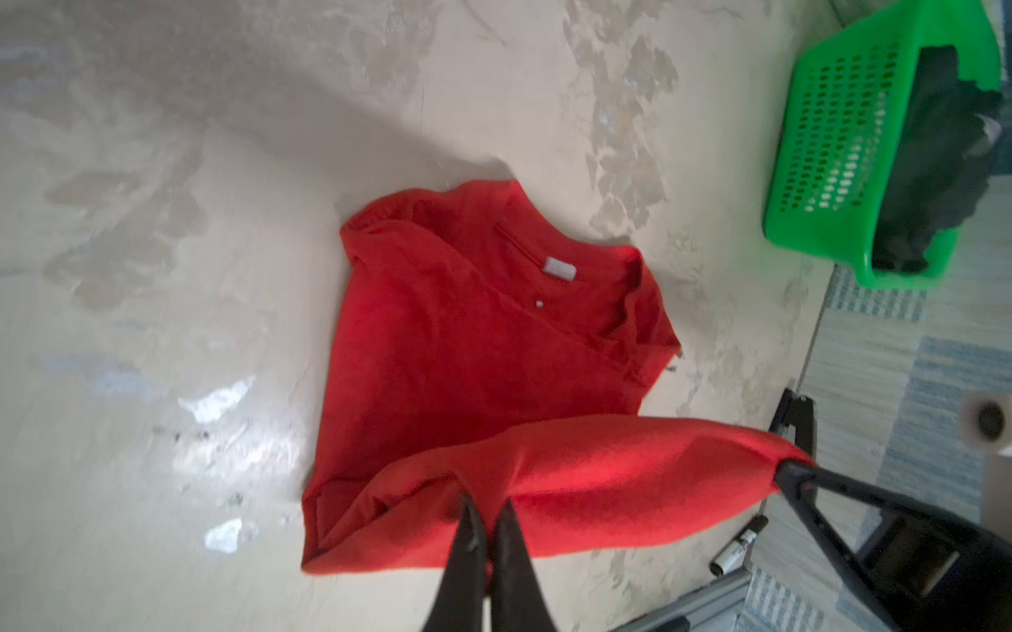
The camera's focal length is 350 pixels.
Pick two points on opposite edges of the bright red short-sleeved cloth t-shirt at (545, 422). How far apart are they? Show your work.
Actual span ≈ 18.6 cm
Opposite edges: (522, 190), (558, 553)
Span in pixels = sqrt((558 - 522)^2 + (553 - 190)^2) = 365 px
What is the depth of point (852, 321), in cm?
54.8
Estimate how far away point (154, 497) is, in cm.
16.7
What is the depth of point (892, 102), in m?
0.295
